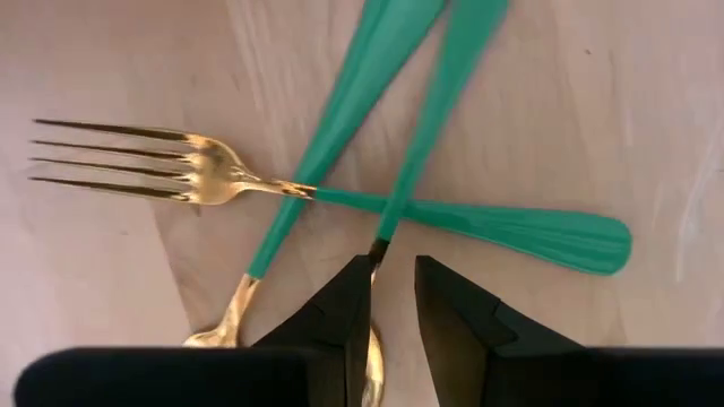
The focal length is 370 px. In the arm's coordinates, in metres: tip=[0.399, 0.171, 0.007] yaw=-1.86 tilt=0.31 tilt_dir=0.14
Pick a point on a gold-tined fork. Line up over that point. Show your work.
Gold-tined fork: at (216, 174)
Spot straight below the gripper: (399, 264)
Gap right in the picture ≈ -0.060 m
Gap up in the picture ≈ 0.029 m
Picture right, in the arm's axes = (cos(yaw), sin(yaw)) = (cos(-1.86), sin(-1.86)) = (-0.285, -0.958)
Picture up, in the arm's axes = (-sin(yaw), cos(yaw)) = (0.958, -0.285)
Move = gap right × picture right + gap up × picture up = -0.060 × (-0.285, -0.958) + 0.029 × (0.958, -0.285) = (0.045, 0.049) m
Goal = tip + move = (0.399, 0.171) + (0.045, 0.049) = (0.444, 0.220) m
Length of the move = √(0.045² + 0.049²) = 0.067 m
Already lined up (within 0.02 m)? 0.067 ≥ 0.02, so no
